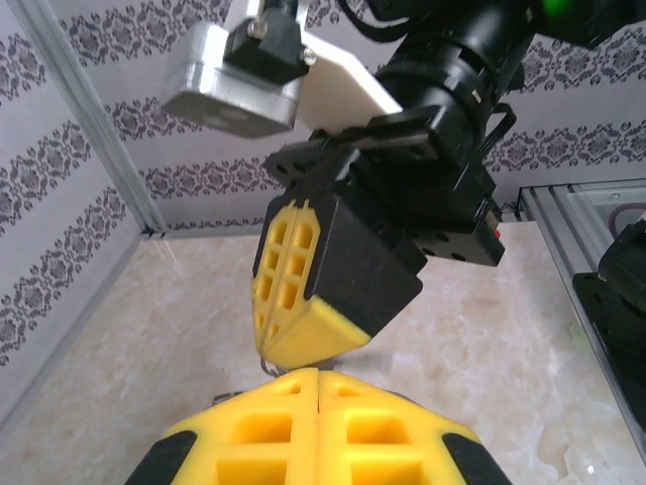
**Question:** How much distance separates the camera from the spot at pixel (115, 304)?
Options: 324 millimetres | 651 millimetres
**Answer:** 651 millimetres

**Question:** Can you measure the spot at pixel (235, 409) to the spot at pixel (115, 304)?
Options: 663 millimetres | 394 millimetres | 1116 millimetres | 234 millimetres
**Answer:** 663 millimetres

**Question:** Which is farther from the spot the photo was taken from, the spot at pixel (94, 154) or the spot at pixel (284, 169)?
Options: the spot at pixel (284, 169) | the spot at pixel (94, 154)
**Answer:** the spot at pixel (94, 154)

**Question:** Give me the direct distance from the spot at pixel (284, 169) to the spot at pixel (190, 397).
Options: 590 millimetres | 400 millimetres
**Answer:** 400 millimetres

**Question:** Depth to the spot at pixel (526, 96), please.
Options: 1381 millimetres | 586 millimetres | 900 millimetres | 2119 millimetres
**Answer:** 586 millimetres

**Question:** Which is the more faraway one, the spot at pixel (190, 397) or the spot at pixel (301, 326)?
Options: the spot at pixel (301, 326) | the spot at pixel (190, 397)
**Answer:** the spot at pixel (190, 397)

